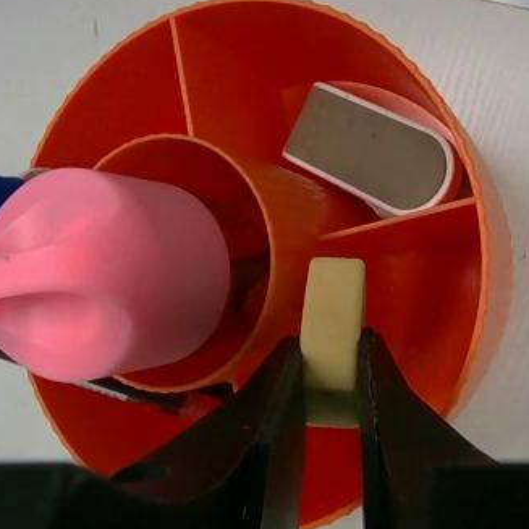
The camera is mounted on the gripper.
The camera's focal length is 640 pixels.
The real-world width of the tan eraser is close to 12 mm.
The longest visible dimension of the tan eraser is 37 mm.
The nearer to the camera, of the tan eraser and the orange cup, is the tan eraser.
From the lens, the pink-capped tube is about 112 mm away.
